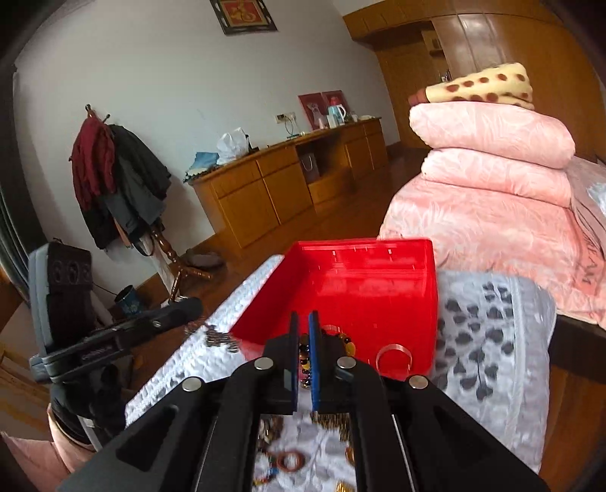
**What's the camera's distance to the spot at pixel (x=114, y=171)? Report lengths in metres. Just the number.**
1.03

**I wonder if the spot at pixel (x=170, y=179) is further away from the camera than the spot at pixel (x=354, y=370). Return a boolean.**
true

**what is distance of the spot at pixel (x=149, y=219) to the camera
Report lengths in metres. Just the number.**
1.26

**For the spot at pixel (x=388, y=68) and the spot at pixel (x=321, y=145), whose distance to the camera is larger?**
spot at pixel (x=388, y=68)

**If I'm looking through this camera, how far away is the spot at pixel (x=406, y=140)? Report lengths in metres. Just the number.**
3.38

